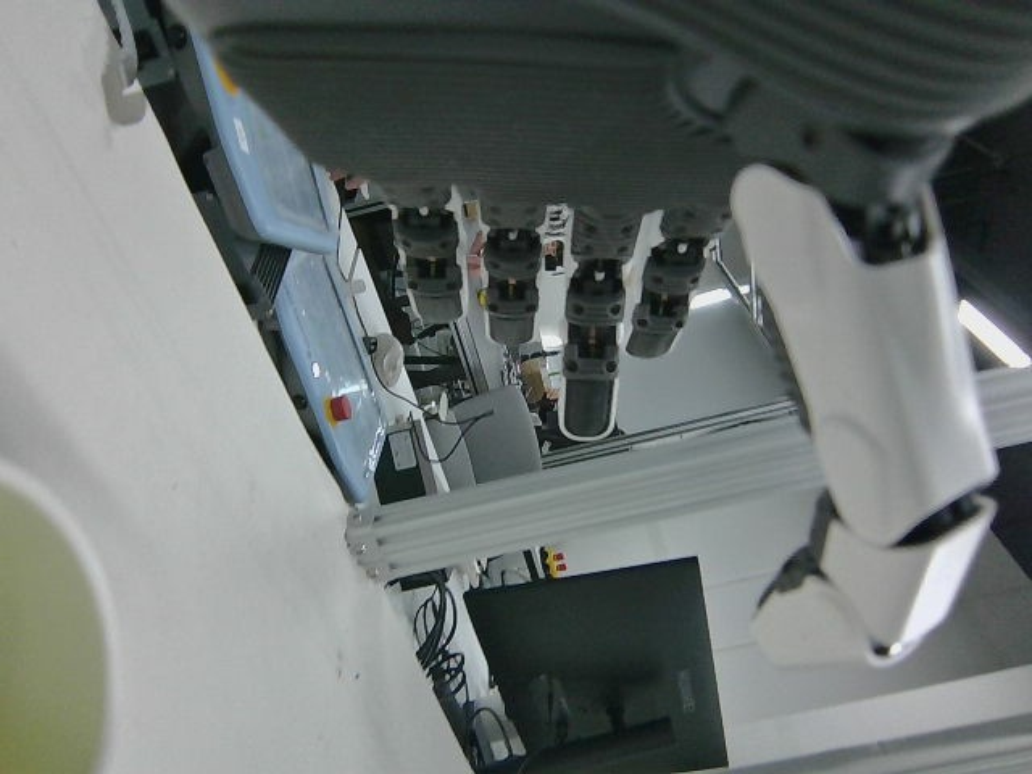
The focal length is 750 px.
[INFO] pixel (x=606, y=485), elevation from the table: 23 centimeters
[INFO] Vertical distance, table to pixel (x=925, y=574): 27 centimeters
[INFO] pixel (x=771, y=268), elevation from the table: 26 centimeters
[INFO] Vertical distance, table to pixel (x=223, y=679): 0 centimeters
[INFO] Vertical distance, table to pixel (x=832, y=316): 26 centimeters
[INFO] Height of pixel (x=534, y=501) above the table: 17 centimeters
